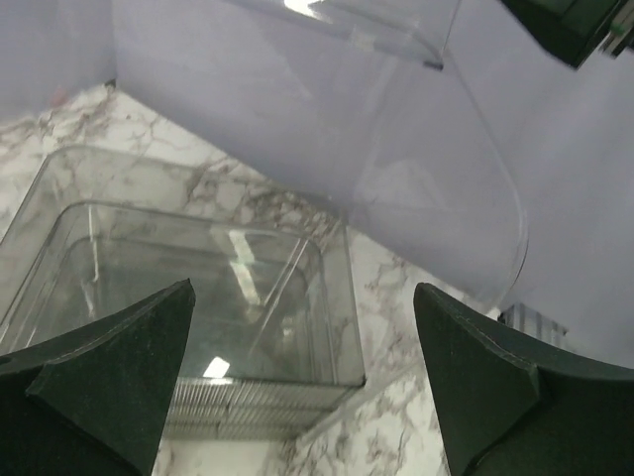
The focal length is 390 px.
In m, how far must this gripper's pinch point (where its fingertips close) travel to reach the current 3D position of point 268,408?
0.172

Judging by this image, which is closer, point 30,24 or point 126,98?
point 30,24

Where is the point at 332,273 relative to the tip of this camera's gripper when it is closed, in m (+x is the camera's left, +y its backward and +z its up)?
(-0.023, -0.380, -0.022)

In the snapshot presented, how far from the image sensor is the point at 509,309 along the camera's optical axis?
60.9cm

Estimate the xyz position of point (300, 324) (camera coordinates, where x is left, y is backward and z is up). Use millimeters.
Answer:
(23, -464, -97)

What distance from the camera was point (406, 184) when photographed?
55.1cm

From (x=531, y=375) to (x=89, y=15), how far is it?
68.1 cm

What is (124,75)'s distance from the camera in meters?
0.633

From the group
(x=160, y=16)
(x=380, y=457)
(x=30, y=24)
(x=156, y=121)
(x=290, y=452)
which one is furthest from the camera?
(x=156, y=121)

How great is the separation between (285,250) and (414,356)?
21.6cm

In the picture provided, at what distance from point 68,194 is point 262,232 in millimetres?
234

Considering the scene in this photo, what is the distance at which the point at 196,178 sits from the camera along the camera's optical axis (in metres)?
0.551

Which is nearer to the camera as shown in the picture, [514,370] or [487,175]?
[514,370]

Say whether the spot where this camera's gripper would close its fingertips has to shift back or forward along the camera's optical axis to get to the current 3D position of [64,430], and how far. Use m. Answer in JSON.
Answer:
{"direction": "back", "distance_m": 0.074}

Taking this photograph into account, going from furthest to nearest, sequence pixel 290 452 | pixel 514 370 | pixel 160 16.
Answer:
pixel 160 16
pixel 290 452
pixel 514 370

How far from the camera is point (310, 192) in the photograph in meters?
0.614

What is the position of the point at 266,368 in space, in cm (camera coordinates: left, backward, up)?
(5.7, -41.3, -13.4)

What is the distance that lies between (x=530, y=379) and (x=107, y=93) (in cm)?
69.6

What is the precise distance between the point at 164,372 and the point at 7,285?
0.305m

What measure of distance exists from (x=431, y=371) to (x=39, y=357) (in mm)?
108

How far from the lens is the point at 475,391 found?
0.304ft

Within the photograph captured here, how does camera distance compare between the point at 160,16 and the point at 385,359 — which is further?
the point at 160,16

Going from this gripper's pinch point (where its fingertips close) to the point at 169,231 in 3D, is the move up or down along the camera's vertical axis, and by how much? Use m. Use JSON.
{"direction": "up", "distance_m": 0.033}

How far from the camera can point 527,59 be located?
406 mm

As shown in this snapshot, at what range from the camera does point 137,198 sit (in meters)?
0.496

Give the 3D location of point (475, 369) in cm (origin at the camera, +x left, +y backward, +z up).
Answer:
(-3.7, -9.2, -3.0)

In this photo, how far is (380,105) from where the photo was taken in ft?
1.631
